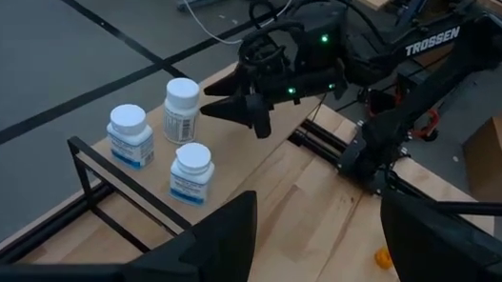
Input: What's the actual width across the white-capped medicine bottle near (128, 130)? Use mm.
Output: Close to 55 millimetres.
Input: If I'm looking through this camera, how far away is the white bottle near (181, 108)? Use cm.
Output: Looks like 42.4 centimetres.
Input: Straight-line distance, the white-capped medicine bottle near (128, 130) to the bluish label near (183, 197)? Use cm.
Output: approx 10.9 centimetres
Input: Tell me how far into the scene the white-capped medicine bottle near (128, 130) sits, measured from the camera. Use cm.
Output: It's 37.5 centimetres away.
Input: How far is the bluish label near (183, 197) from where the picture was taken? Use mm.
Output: Looks like 407 millimetres.
